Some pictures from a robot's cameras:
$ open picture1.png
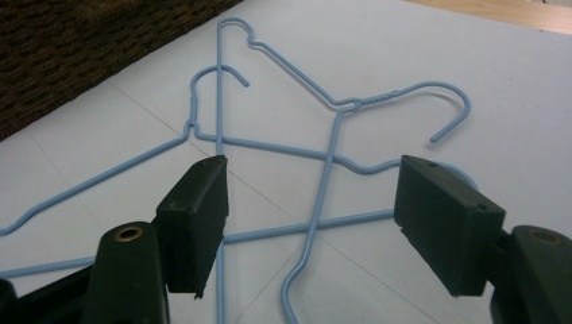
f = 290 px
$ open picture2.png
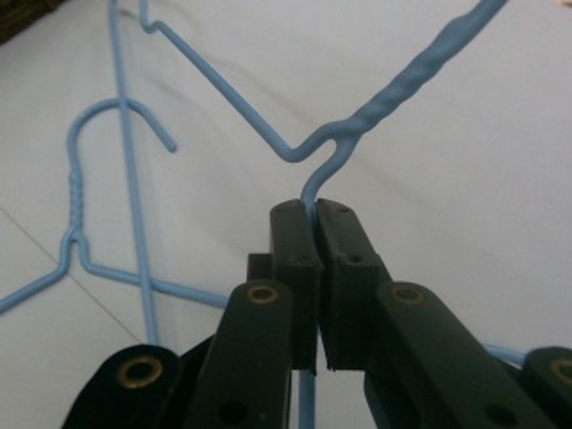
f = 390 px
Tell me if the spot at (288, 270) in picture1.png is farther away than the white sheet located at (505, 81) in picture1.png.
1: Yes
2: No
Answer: 2
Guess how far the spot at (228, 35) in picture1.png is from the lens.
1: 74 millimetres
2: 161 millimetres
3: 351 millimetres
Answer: 3
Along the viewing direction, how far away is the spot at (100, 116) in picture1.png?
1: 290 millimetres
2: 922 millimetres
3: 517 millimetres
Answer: 1
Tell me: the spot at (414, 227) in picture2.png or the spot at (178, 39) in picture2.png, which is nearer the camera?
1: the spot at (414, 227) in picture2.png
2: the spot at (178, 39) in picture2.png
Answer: 1
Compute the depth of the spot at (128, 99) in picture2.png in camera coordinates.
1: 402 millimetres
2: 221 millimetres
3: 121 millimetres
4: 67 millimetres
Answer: 2
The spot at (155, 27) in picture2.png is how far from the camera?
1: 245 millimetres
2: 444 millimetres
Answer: 1
